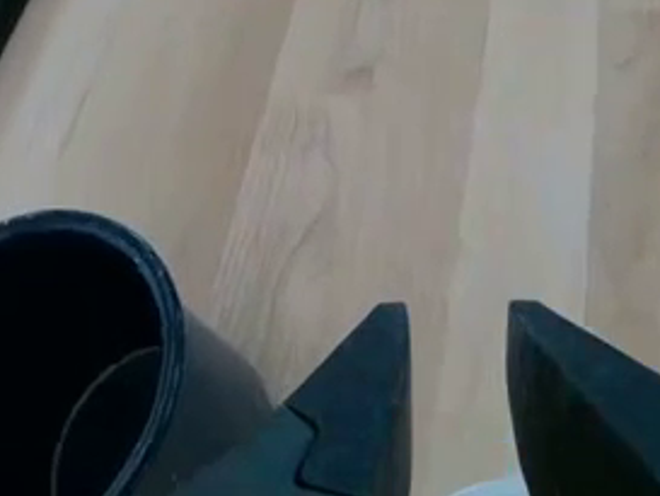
What's the depth to the spot at pixel (438, 398), in mm? 267 mm
is the spot at pixel (228, 277) closer than 200 mm to the camera
Write 1 for yes and 0 for no. 0
The spot at pixel (122, 177) — depth, in mm? 355 mm
In terms of distance from the camera, does the spot at pixel (656, 189) exceed the spot at pixel (361, 81)? Write 1 for yes and 0 for no. 0
please estimate depth for the spot at pixel (255, 260)
Give it in mm. 315 mm
Looking at this photo, what's the depth of the spot at pixel (429, 310), in mm? 283 mm
